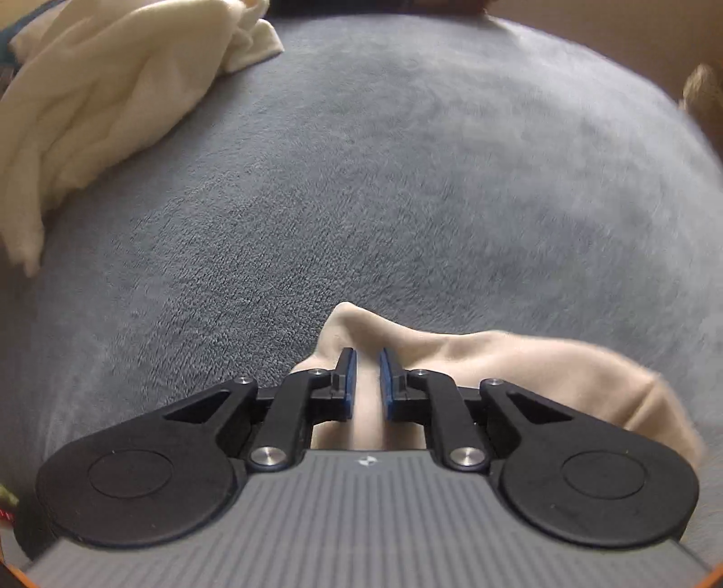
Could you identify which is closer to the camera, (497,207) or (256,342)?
(256,342)

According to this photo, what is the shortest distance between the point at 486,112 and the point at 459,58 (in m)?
0.23

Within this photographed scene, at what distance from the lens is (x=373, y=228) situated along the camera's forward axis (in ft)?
0.98

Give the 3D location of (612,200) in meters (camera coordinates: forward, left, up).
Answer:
(0.324, -0.299, 0.092)

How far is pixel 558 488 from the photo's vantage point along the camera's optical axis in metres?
0.04

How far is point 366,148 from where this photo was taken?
36.6 centimetres

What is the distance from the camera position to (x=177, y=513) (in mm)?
37

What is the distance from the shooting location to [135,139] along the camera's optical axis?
328mm

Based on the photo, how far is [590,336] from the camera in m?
0.23

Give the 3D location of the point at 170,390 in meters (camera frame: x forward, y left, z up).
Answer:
(0.219, 0.152, -0.088)

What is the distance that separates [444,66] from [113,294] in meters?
0.61

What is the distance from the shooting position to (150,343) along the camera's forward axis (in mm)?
240

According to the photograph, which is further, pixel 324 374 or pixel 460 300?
pixel 460 300

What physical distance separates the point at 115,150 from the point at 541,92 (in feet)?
2.17

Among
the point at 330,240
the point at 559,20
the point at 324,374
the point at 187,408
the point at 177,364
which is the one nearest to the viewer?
the point at 187,408

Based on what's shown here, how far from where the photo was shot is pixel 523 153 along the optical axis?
0.36 metres

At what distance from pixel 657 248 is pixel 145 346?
1.762ft

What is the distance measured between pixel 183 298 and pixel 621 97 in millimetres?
882

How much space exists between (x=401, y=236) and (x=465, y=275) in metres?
0.07

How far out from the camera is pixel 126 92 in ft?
0.95

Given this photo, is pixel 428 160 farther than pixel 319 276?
Yes

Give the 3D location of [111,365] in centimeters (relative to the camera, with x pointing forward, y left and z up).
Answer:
(22.8, 22.5, -7.8)

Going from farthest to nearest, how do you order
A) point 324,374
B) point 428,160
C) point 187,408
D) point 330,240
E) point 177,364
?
1. point 428,160
2. point 330,240
3. point 177,364
4. point 324,374
5. point 187,408
